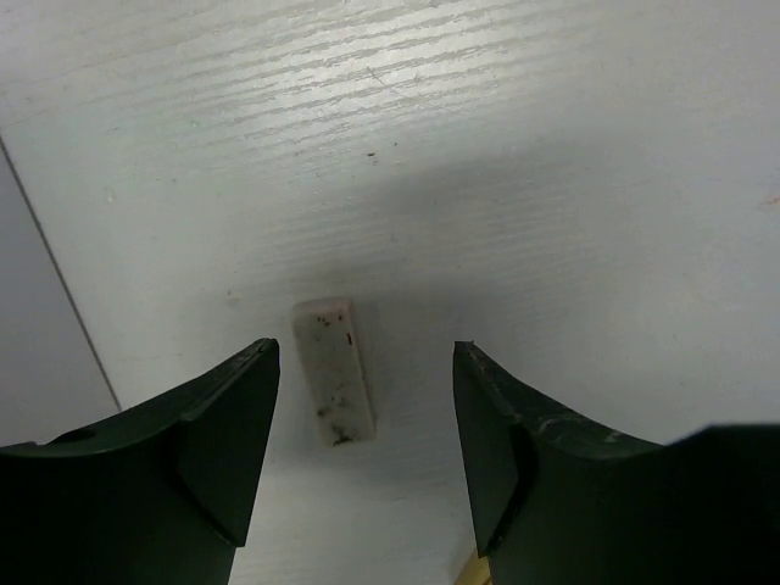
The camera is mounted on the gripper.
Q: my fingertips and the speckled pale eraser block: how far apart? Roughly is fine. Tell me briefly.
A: From the end effector fingertips to the speckled pale eraser block it is 3 centimeters.
